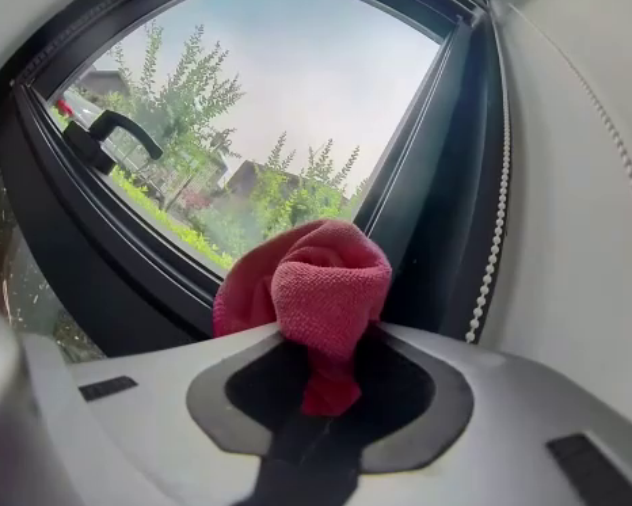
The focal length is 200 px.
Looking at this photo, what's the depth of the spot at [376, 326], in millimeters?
Depth: 91mm.
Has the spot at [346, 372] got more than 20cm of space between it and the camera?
No
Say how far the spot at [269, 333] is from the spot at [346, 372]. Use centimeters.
I'd say 4.2cm.
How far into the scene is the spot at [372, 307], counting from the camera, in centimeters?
The spot at [372, 307] sits about 9.5cm away.
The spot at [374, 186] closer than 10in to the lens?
Yes
